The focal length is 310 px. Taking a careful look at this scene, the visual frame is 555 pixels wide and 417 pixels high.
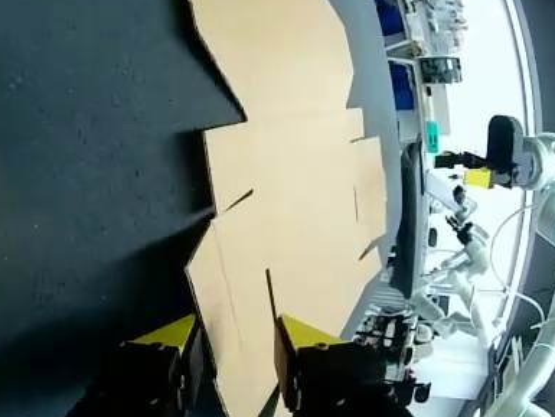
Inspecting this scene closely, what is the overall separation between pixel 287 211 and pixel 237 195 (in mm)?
54

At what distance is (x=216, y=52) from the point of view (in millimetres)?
130

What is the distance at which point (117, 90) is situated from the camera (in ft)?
0.293

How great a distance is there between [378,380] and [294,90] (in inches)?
7.31

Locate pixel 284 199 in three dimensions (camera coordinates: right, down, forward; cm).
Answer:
(0.5, -0.5, 19.1)

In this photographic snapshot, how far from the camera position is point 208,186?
0.133 m

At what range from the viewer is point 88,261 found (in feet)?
0.273

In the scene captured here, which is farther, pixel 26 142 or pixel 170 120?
pixel 170 120

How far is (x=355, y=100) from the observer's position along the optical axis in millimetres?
346

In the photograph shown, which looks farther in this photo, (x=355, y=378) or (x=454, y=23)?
(x=454, y=23)

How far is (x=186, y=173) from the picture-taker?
0.121m

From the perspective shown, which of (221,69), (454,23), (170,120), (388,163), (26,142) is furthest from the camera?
(454,23)

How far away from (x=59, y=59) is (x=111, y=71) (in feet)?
0.067

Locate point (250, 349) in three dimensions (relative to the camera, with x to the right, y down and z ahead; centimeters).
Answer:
(-1.4, 7.9, 15.8)

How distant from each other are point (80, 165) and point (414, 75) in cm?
450.3

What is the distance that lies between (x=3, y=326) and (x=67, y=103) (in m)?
0.071

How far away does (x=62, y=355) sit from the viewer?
0.235 feet

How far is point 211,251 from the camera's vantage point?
0.417 ft

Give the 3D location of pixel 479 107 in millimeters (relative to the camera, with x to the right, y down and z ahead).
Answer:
(3086, -1476, 3674)

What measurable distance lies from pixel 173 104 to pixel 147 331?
0.091m

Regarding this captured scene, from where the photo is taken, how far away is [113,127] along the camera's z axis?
90 millimetres

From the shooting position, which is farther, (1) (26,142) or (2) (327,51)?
(2) (327,51)

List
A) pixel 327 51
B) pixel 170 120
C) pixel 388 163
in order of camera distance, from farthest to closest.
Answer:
pixel 388 163 → pixel 327 51 → pixel 170 120
